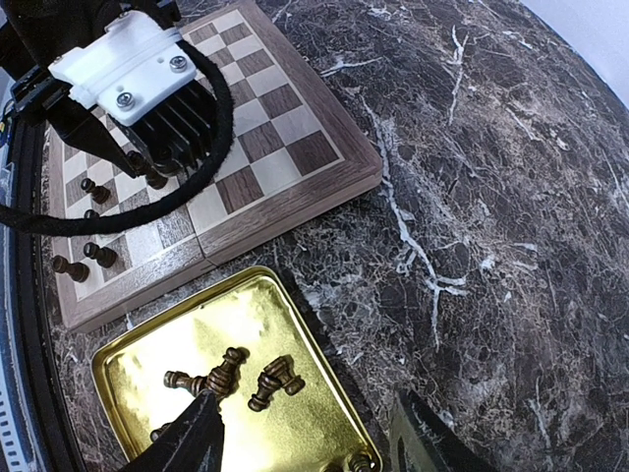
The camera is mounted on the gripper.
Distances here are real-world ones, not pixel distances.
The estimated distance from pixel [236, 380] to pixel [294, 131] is 190 millimeters.
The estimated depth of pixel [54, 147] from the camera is 295 millimeters.
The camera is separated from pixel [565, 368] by 197 millimeters.
